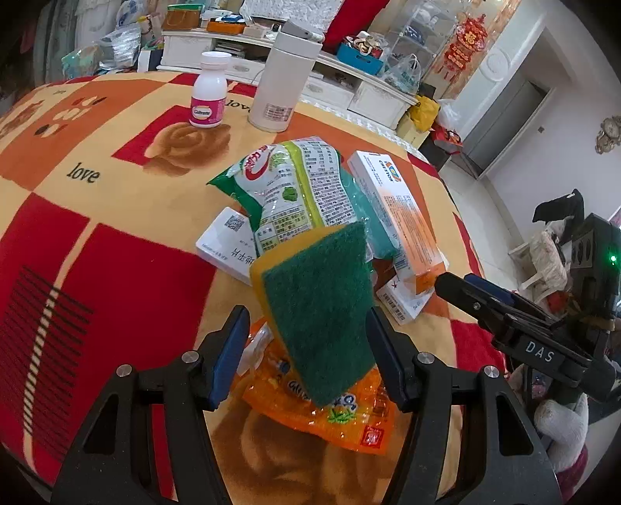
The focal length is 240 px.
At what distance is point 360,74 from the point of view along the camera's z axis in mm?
1240

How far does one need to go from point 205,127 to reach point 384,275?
293mm

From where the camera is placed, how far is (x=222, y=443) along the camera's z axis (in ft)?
0.361

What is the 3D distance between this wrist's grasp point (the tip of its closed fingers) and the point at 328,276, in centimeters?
2.8

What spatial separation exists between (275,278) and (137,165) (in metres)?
0.227

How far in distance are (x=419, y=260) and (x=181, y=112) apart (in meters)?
0.375

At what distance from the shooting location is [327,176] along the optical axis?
18.0 centimetres

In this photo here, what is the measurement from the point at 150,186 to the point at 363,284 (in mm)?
216

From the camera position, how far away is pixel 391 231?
20.4cm

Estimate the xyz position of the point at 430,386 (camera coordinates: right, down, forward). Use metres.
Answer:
(0.039, 0.042, 0.060)

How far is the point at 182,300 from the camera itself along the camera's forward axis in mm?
155

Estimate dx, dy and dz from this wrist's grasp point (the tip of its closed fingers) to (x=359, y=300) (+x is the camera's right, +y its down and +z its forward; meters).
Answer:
(0.030, -0.008, 0.002)

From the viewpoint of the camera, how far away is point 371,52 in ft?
3.658

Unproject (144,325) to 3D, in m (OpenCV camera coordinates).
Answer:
(-0.114, 0.050, 0.133)

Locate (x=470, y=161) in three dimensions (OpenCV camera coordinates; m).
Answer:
(2.690, -1.523, 3.051)

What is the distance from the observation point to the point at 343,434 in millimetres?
123

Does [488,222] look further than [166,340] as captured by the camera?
Yes

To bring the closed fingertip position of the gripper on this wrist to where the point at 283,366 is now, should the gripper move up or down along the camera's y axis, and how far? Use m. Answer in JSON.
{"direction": "down", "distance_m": 0.037}

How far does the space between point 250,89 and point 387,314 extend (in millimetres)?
468

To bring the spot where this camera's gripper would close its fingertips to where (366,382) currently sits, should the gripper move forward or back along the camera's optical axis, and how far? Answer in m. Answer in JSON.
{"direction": "forward", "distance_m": 0.027}

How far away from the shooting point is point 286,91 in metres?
0.271

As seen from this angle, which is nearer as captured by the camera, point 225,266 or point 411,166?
point 225,266

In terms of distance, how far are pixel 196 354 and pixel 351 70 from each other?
173.9cm

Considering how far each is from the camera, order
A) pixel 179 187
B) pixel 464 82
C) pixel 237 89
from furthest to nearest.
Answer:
pixel 464 82 → pixel 237 89 → pixel 179 187

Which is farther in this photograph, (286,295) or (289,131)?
(289,131)

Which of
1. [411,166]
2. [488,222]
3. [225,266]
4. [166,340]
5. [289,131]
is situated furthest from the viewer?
[488,222]

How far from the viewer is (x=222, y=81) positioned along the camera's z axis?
0.238m
